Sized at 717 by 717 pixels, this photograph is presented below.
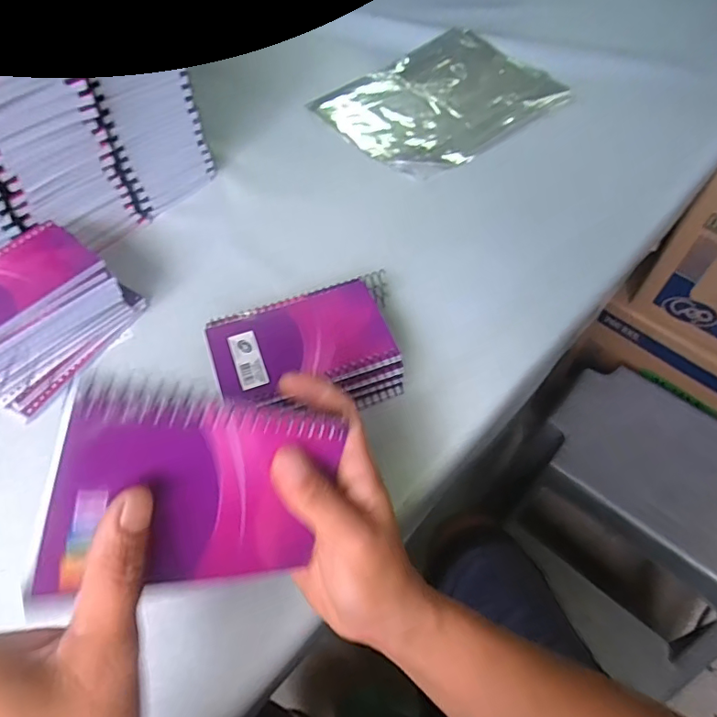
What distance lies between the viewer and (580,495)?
31.21 inches

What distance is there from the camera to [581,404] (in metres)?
0.831

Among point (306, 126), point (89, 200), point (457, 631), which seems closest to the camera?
point (457, 631)

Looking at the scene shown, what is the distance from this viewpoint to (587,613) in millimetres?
888

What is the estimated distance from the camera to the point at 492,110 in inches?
24.36

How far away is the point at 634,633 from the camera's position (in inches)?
33.53

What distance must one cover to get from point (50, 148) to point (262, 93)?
0.970 ft

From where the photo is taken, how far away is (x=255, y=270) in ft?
1.610

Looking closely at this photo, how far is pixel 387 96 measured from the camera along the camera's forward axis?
2.097ft

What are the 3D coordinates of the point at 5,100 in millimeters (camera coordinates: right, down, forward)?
(-256, -187, 374)

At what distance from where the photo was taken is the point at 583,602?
89.2 centimetres

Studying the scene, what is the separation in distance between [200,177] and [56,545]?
17.90 inches

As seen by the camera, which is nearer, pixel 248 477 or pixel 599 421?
pixel 248 477

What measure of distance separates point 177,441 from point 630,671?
0.944 metres

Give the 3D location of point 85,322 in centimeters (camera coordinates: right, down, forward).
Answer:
(-21.9, -2.9, 41.6)

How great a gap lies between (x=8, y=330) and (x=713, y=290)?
864mm

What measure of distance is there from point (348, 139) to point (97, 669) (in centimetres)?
56.5

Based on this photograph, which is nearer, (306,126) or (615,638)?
(306,126)

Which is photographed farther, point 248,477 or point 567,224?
point 567,224

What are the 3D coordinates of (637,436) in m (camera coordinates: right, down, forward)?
(0.424, 0.119, 0.786)

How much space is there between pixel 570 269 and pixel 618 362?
485mm

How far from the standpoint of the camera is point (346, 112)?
0.620 m

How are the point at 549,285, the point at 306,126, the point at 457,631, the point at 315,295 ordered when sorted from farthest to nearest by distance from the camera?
the point at 306,126 → the point at 549,285 → the point at 315,295 → the point at 457,631
